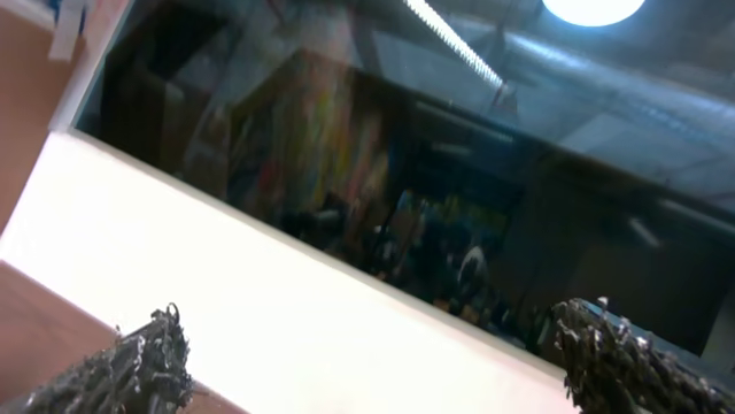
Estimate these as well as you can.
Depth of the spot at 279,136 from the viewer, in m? 0.934 m
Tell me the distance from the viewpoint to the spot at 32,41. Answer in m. 0.864 m
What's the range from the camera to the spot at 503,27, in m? 0.866 m
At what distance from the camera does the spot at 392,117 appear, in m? 0.891 m
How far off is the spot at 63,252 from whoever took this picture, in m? 0.934 m
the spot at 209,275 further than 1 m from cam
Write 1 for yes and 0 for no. 0
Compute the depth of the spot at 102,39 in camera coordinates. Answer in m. 1.001 m
